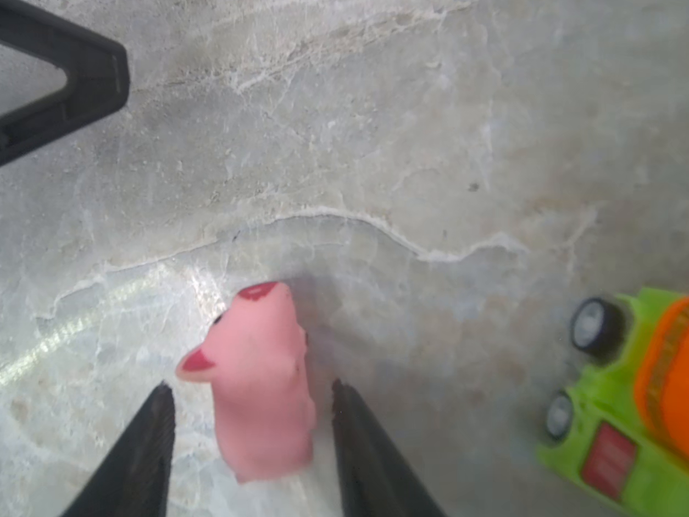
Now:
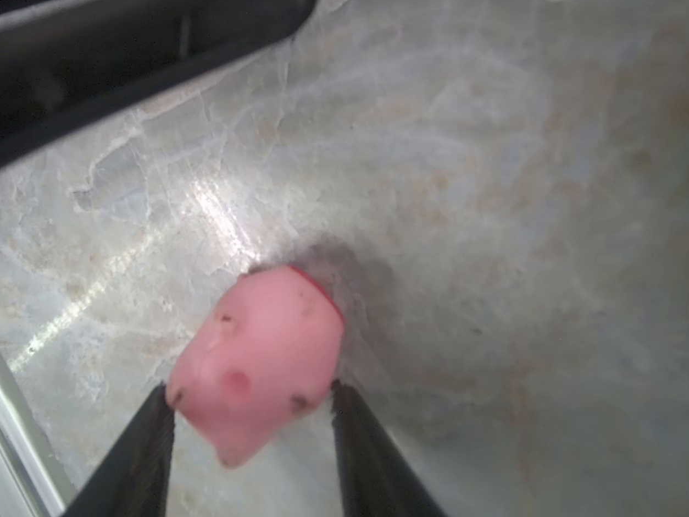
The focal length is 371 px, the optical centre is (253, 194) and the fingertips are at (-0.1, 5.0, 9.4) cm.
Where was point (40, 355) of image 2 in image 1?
out of view
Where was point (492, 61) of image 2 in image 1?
[377, 293]
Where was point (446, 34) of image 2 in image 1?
[346, 264]
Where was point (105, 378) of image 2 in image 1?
[29, 502]
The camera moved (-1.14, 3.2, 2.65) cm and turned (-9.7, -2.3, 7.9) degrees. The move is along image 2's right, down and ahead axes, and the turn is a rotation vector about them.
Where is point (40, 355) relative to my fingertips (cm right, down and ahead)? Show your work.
Same point in image 1: out of view, so can't triangulate
Depth by eye ~ 14.3 cm
Right of the camera ~ -8.2 cm
Down from the camera ~ 5.8 cm
Offset = (right, down, depth) - fingertips = (-8.2, 5.8, 14.3) - (-0.1, 5.0, 9.4) = (-8.1, 0.8, 4.9) cm
Is that point where the fingertips would close? no
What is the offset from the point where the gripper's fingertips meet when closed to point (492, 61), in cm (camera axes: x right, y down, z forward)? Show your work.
Same point in image 1: (377, 293)
Lens distortion: small, but non-square pixels can throw off triangulation
Depth by eye ~ 8.5 cm
Right of the camera ~ 5.5 cm
Down from the camera ~ -2.9 cm
Offset = (right, down, depth) - fingertips = (5.5, -2.9, 8.5) - (-0.1, 5.0, 9.4) = (5.6, -7.9, -0.9) cm
Is that point where the fingertips would close? no
